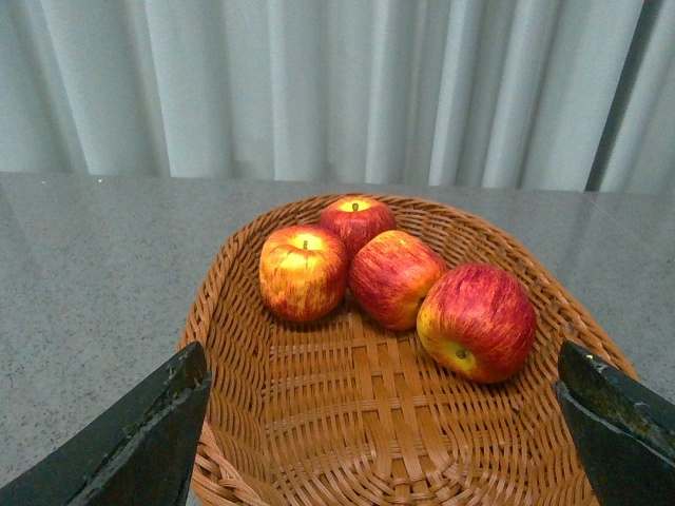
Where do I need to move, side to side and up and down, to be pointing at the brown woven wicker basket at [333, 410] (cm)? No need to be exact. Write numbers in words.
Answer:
one centimetre left / fourteen centimetres down
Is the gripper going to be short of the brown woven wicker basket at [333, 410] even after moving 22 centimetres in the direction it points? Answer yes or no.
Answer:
no
